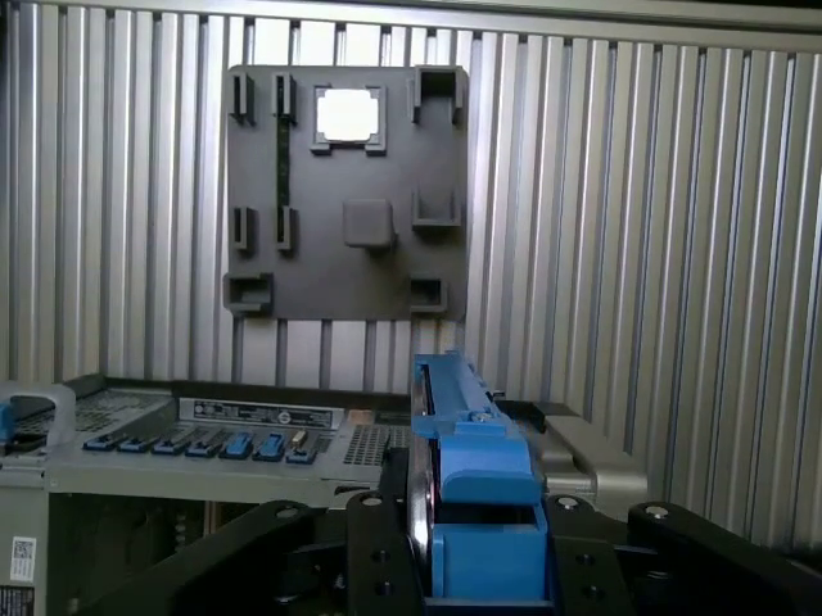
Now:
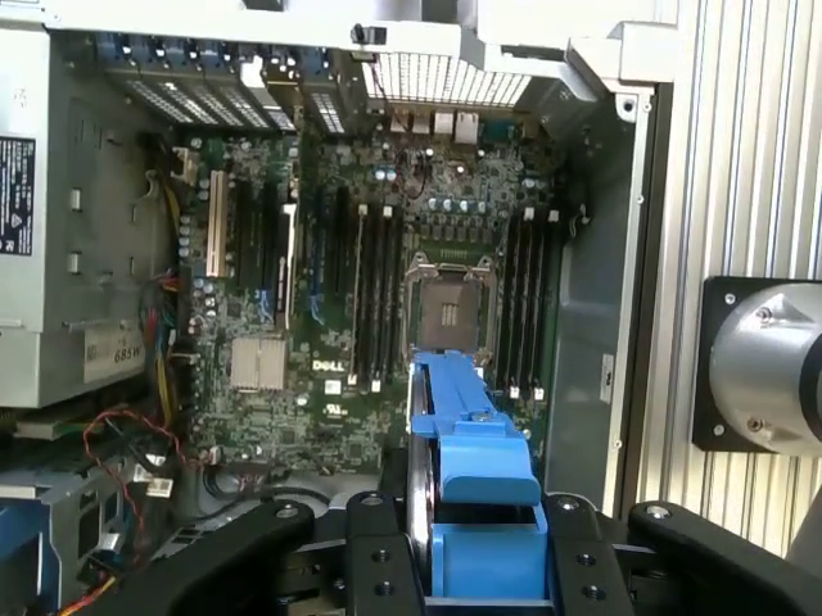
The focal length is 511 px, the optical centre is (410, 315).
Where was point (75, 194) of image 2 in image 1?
[72, 598]
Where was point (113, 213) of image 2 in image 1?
[110, 567]
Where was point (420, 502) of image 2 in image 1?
moved
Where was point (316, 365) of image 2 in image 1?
out of view
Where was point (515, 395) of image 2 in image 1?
out of view
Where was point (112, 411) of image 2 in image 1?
out of view
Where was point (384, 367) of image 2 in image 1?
out of view
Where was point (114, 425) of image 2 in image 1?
out of view
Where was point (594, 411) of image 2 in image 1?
out of view
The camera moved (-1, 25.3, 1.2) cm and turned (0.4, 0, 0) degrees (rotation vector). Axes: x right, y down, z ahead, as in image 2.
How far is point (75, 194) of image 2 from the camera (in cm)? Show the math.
In image 1: (72, 598)
Lens distortion: small
Corrected for the turn = (72, 598) rotated by (-0.4, 0, 0) degrees = (71, 603)
Shift in y = 603 - 194 = 409 px
Pixels from centre = 603 - 315 = 288 px
Depth = (focal length * move down - pixels from centre * move ahead) / shift = (511 * 25.3 - 288 * 1.2) / 409 = (12928.3 - 345.6) / 409 = 12582.7 / 409 = 30.8 cm
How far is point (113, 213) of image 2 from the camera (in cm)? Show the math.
In image 1: (110, 567)
Lens distortion: small
Corrected for the turn = (110, 567) rotated by (-0.4, 0, 0) degrees = (109, 571)
Shift in y = 571 - 213 = 358 px
Pixels from centre = 571 - 315 = 256 px
Depth = (focal length * move down - pixels from centre * move ahead) / shift = (511 * 25.3 - 256 * 1.2) / 358 = (12928.3 - 307.2) / 358 = 12621.1 / 358 = 35.3 cm
